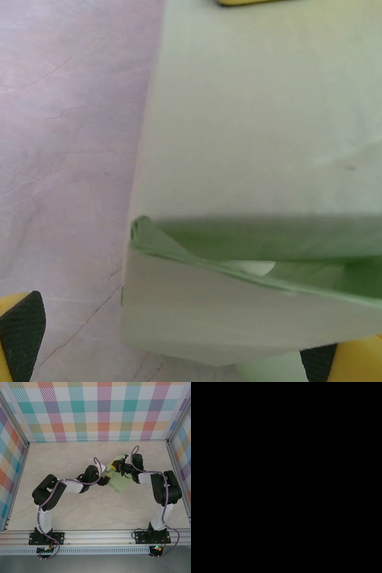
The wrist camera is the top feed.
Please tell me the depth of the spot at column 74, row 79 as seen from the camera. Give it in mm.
Maybe 219 millimeters.
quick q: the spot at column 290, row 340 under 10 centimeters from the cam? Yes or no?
Yes.
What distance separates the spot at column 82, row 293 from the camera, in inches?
About 6 inches.
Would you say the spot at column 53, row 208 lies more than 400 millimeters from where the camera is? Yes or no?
No.
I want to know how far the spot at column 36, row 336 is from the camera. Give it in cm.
Close to 9 centimeters.
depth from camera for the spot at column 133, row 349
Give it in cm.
Close to 13 centimeters.
